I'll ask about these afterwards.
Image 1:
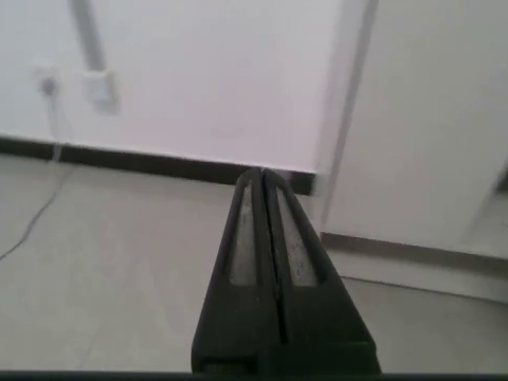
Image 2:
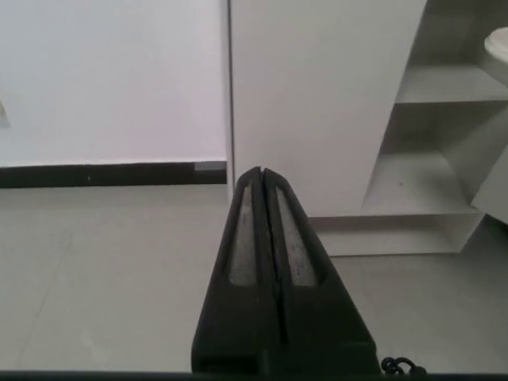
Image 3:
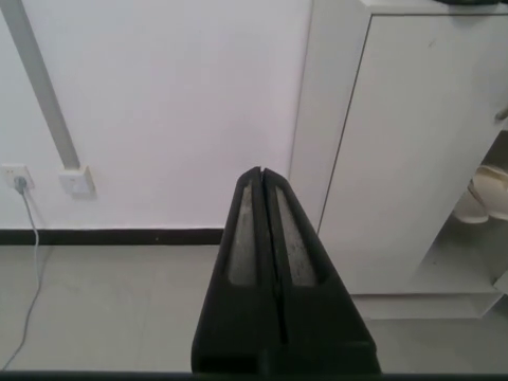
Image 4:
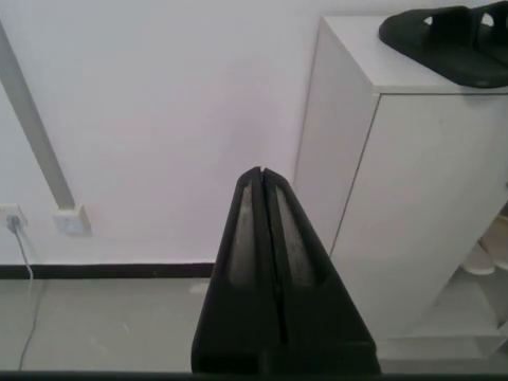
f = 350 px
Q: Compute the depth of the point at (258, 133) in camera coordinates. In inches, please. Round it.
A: approx. 25 inches
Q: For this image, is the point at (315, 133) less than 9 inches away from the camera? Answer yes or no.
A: no
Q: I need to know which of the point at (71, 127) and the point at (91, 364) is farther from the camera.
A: the point at (91, 364)
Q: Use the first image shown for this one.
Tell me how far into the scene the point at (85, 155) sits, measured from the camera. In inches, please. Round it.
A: approx. 34 inches
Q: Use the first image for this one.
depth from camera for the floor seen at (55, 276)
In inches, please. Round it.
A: approx. 26 inches
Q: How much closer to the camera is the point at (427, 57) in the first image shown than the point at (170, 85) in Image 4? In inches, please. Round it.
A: 7 inches
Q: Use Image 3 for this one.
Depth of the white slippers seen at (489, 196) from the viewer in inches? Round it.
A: approx. 27 inches
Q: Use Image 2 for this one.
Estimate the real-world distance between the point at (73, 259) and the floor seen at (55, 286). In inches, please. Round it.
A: approx. 2 inches
